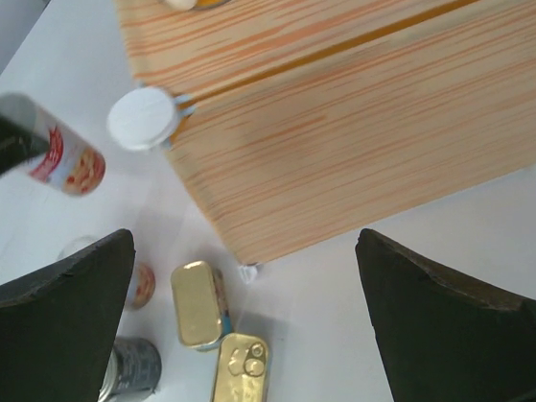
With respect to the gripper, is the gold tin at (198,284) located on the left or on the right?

Left.

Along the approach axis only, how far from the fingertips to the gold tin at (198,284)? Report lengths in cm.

11.1 cm.

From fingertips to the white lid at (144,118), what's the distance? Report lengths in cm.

8.5 cm.

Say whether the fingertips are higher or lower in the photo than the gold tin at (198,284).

Higher.

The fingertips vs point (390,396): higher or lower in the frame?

Higher.

